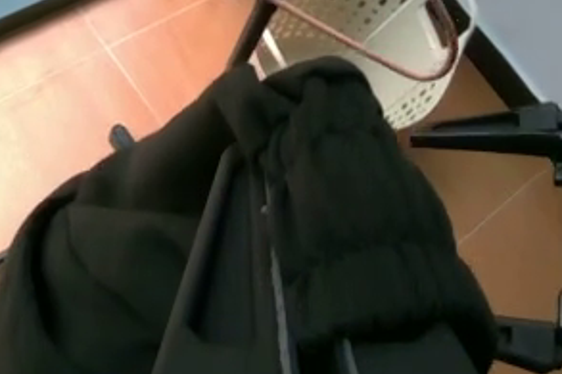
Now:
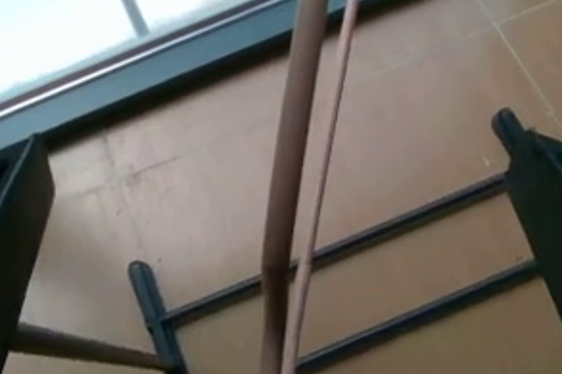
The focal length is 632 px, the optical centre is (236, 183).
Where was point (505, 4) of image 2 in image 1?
[114, 29]
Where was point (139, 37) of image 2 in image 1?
out of view
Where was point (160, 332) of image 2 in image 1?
out of view
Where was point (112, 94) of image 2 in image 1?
out of view
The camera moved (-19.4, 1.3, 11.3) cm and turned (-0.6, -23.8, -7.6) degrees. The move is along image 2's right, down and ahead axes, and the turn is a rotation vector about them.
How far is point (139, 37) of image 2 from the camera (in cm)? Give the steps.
Match in image 1: out of view, so can't triangulate
Estimated depth ~ 139.4 cm
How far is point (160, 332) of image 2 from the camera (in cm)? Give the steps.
Match in image 1: out of view, so can't triangulate
Estimated depth ~ 118.6 cm
